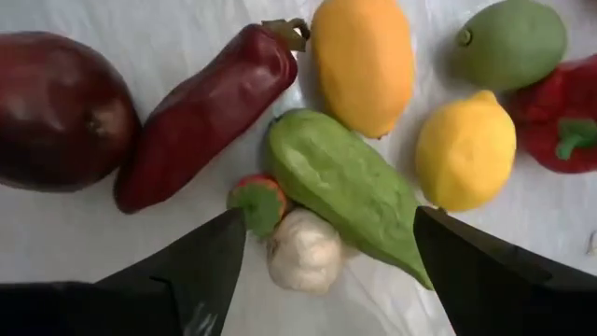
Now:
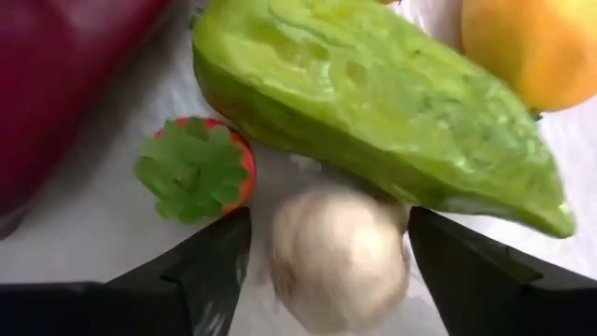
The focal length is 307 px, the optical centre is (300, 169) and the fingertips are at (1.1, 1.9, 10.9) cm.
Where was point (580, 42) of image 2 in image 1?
[462, 184]
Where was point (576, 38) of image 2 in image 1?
[460, 182]
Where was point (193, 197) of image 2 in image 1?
[252, 214]
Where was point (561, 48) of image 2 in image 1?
[454, 184]
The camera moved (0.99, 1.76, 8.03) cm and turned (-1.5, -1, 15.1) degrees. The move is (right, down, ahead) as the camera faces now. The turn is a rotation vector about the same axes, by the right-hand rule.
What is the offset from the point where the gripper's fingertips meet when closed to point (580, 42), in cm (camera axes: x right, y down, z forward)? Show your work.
Same point in image 1: (462, 184)
Lens distortion: small
With the camera's turn undone = (462, 184) rotated by (1.5, 1, -15.1) degrees = (466, 132)
Shift in x = 466 - 580 = -114 px
Pixels from centre = 466 - 300 = 166 px
Depth = (focal length * move right - pixels from centre * move ahead) / shift = (307 * 0.99 - 166 * 8.03) / (-114) = (303.93 - 1332.98) / (-114) = -1029.05 / (-114) = 9.0 cm
Right of the camera: about 8.4 cm
Down from the camera: about -3.8 cm
Offset = (right, down, depth) - fingertips = (8.4, -3.8, 9.0) - (1.1, 1.9, 10.9) = (7.3, -5.7, -1.9) cm
Is that point where the fingertips would close? no
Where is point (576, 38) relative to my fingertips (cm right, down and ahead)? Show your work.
Same point in image 1: (460, 182)
Lens distortion: small
With the camera's turn undone = (460, 182) rotated by (1.5, 1, -15.1) degrees = (464, 131)
Shift in x = 464 - 576 = -112 px
Pixels from centre = 464 - 300 = 164 px
Depth = (focal length * move right - pixels from centre * move ahead) / shift = (307 * 0.99 - 164 * 8.03) / (-112) = (303.93 - 1316.92) / (-112) = -1012.99 / (-112) = 9.0 cm
Right of the camera = (x - centre x) * depth / focal length = (576 - 300) * 9.0 / 307 = 8.1 cm
Down from the camera = (y - centre y) * depth / focal length = (38 - 169) * 9.0 / 307 = -3.8 cm
Offset = (right, down, depth) - fingertips = (8.1, -3.8, 9.0) - (1.1, 1.9, 10.9) = (7.0, -5.7, -1.9) cm
Is that point where the fingertips would close? no
